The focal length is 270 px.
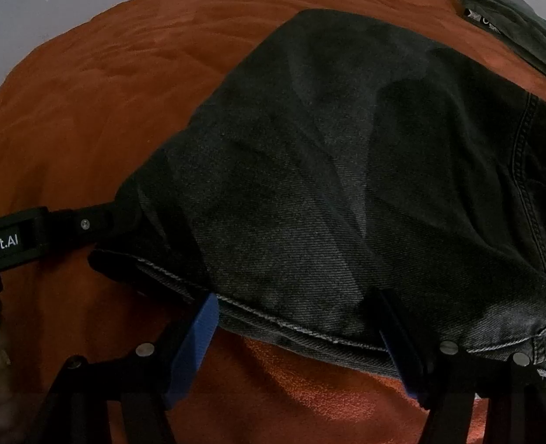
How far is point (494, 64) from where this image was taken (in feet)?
1.171

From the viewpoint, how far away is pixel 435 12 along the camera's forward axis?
47.4cm

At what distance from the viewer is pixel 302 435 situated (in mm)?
120

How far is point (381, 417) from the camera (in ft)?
0.390

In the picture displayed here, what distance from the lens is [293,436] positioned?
11.9cm

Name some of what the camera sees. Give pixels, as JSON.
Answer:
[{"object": "orange blanket", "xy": [91, 111]}]

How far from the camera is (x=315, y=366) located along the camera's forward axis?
13.7 centimetres

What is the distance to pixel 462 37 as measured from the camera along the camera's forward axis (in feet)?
1.338

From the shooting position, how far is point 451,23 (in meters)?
0.446
